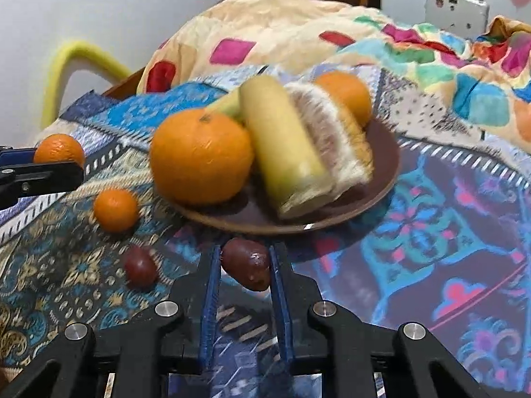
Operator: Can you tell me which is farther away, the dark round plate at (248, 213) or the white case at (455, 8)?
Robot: the white case
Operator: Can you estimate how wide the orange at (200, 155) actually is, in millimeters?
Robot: Just about 62 mm.
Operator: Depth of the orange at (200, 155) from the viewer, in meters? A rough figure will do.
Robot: About 0.16 m from the camera.
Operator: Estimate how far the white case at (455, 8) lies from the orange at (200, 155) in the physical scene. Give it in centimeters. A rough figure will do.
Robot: About 169 cm, straight-line.
